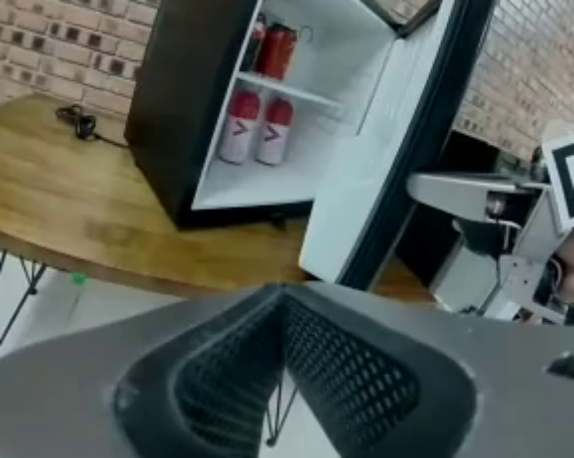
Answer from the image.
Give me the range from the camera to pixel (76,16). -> 64.0 centimetres
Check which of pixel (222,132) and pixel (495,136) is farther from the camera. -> pixel (495,136)
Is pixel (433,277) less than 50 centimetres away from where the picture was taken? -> no
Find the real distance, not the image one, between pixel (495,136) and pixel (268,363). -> 176.2 centimetres
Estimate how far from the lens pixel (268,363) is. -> 10.6 centimetres
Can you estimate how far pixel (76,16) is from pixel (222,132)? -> 64.9 centimetres
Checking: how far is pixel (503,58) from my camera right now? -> 113.0 centimetres
